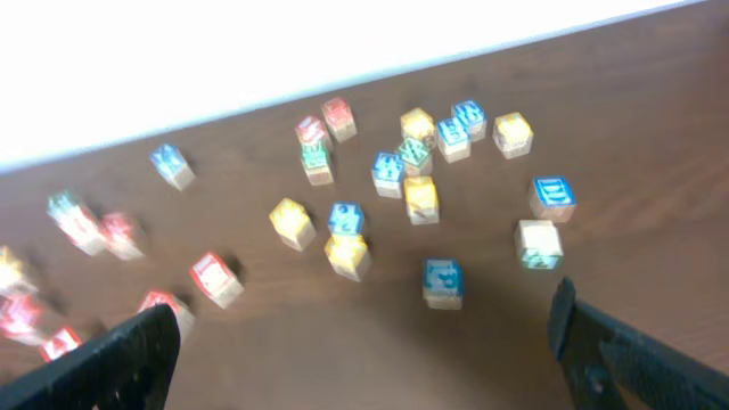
Can you tell whether the cube seen at column 444, row 273 is broader than 7.5 cm?
A) Yes B) No
=> B)
How far is the cube seen at column 444, row 273 from where the picture was taken?
A) 22 cm B) 15 cm C) 50 cm D) 33 cm
=> D)
